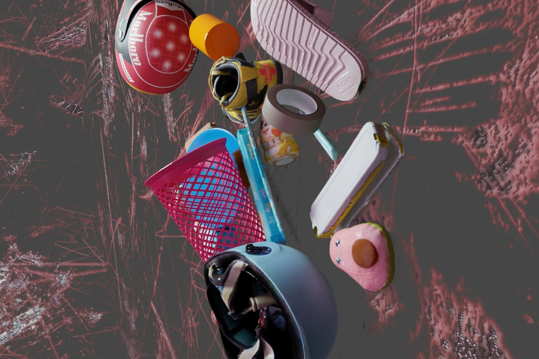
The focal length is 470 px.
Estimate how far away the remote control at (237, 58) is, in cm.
100.1
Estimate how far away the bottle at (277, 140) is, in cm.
81.1
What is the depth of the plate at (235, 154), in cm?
106.8
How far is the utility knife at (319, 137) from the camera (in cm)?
74.4
